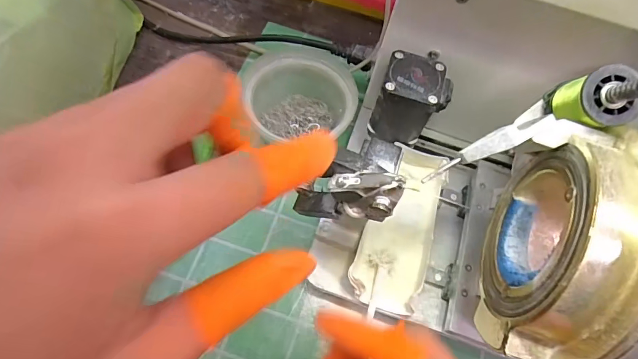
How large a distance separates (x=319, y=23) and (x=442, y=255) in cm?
28.9

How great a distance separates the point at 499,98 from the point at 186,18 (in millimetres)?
334

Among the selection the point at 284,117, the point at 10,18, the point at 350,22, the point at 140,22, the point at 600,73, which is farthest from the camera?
the point at 350,22

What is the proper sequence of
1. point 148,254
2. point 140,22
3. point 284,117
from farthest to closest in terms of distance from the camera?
point 140,22 > point 284,117 > point 148,254

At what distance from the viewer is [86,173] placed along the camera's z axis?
0.332 feet

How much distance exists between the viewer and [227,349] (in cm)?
29.2

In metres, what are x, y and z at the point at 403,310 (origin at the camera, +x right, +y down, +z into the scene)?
(0.063, 0.097, 0.289)

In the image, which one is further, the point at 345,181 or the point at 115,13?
the point at 115,13

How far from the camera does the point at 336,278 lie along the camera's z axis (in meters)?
0.30

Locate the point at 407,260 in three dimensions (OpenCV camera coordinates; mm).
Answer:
(70, 65, 309)

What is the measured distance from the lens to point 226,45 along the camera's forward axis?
1.364 ft

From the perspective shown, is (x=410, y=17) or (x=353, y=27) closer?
(x=410, y=17)

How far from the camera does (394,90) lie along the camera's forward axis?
0.27 meters

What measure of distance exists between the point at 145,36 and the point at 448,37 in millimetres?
309

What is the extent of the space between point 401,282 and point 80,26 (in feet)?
1.07

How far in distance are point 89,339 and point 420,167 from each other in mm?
275

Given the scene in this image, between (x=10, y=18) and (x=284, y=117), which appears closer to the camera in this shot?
(x=10, y=18)

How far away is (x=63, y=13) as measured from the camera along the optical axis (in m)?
0.30

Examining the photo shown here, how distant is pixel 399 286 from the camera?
0.30 metres

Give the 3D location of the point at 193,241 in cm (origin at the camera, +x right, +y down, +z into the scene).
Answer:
(-3.8, 1.9, 11.7)

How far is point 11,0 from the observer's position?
26.9 cm

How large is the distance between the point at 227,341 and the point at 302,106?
0.22 metres

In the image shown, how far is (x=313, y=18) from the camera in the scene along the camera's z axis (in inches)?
17.62
